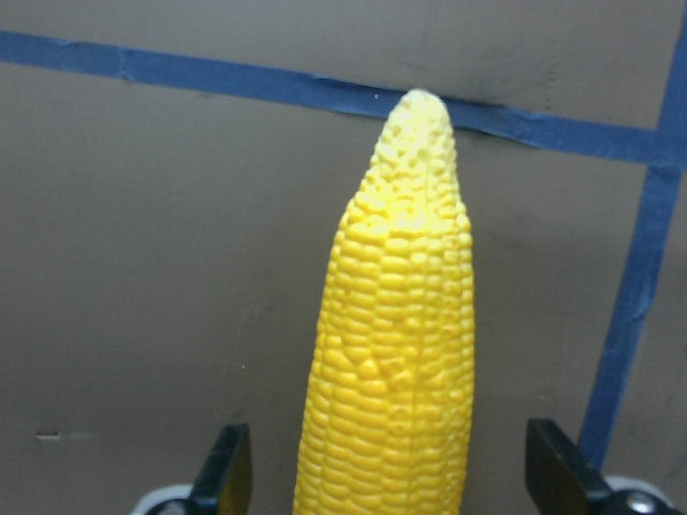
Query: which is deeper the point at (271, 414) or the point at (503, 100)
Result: The point at (271, 414) lies farther out.
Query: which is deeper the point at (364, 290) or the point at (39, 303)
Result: The point at (39, 303) lies farther out.
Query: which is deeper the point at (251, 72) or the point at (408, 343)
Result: The point at (251, 72) lies farther out.
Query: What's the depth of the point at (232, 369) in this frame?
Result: Maybe 17.3 centimeters.
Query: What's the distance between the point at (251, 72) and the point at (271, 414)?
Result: Roughly 11.5 centimeters.
